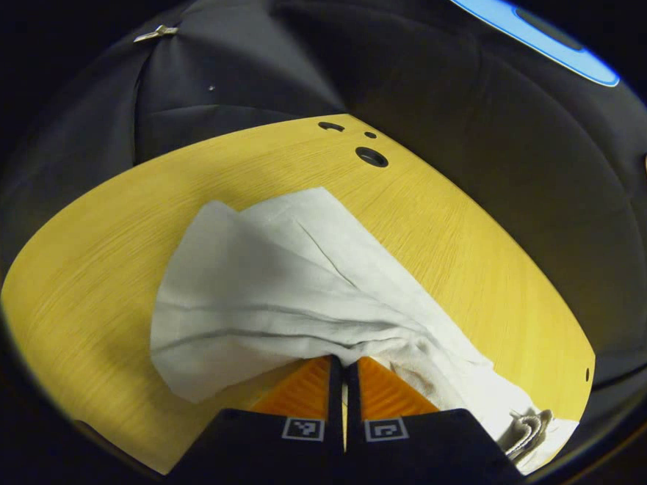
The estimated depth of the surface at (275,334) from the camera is 13 centimeters.
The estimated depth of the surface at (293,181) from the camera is 24 centimeters.
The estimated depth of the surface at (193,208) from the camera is 18 centimeters.
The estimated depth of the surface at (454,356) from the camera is 16 centimeters.
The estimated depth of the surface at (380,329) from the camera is 15 centimeters.
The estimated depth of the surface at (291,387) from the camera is 9 centimeters.
